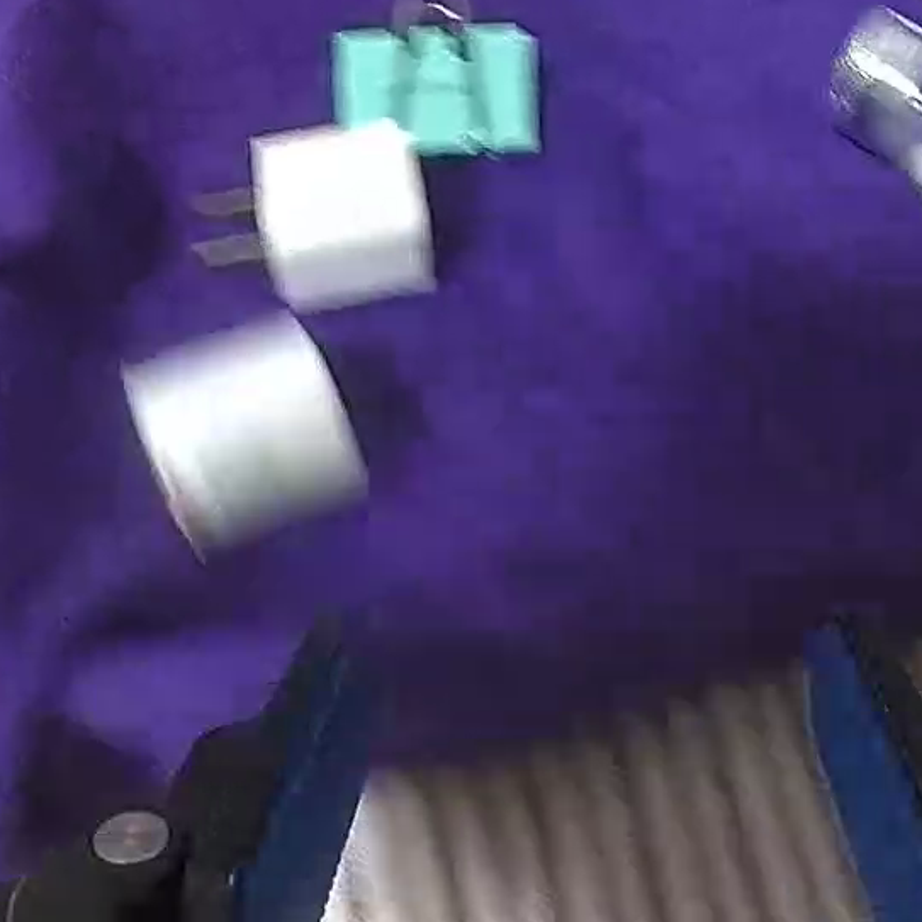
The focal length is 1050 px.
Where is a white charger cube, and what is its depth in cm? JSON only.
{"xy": [343, 228], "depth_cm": 18.1}
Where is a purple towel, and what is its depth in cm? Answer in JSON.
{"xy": [702, 389], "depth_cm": 19.5}
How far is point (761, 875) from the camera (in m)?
0.15
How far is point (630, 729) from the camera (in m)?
0.16
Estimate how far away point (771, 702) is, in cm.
16.8
